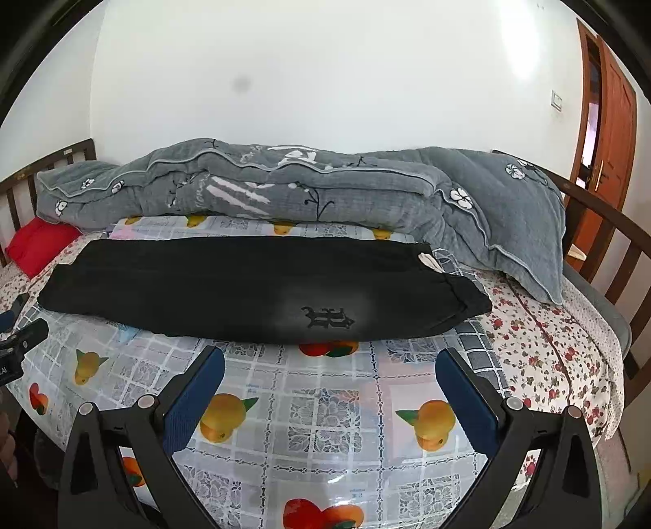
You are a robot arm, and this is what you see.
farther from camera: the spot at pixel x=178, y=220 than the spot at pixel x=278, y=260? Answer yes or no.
yes

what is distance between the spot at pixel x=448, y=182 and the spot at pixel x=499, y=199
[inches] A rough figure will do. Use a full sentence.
The real-world distance between the spot at pixel x=448, y=182 and the spot at pixel x=499, y=199 is approximately 6 inches.

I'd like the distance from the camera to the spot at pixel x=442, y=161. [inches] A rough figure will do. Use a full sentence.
Measured from the camera, the spot at pixel x=442, y=161 is 25 inches away.

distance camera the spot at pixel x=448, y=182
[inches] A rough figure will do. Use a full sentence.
The spot at pixel x=448, y=182 appears at a camera distance of 24 inches.

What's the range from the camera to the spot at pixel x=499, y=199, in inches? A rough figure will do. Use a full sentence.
In this image, the depth of the spot at pixel x=499, y=199 is roughly 20 inches.

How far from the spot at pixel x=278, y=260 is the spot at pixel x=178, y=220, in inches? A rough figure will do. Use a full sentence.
The spot at pixel x=178, y=220 and the spot at pixel x=278, y=260 are 14 inches apart.

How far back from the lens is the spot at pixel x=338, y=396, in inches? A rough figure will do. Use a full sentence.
Relative to the camera, the spot at pixel x=338, y=396 sits at a depth of 11 inches.

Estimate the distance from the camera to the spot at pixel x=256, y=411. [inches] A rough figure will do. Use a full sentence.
The distance from the camera to the spot at pixel x=256, y=411 is 10 inches.

